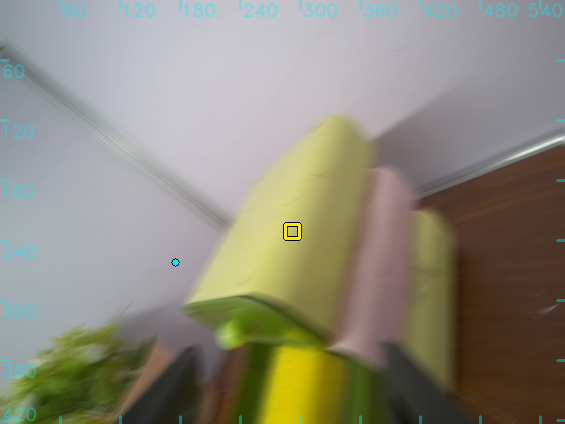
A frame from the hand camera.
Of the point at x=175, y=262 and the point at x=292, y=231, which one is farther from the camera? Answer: the point at x=175, y=262
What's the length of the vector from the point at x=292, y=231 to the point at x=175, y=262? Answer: around 0.631 m
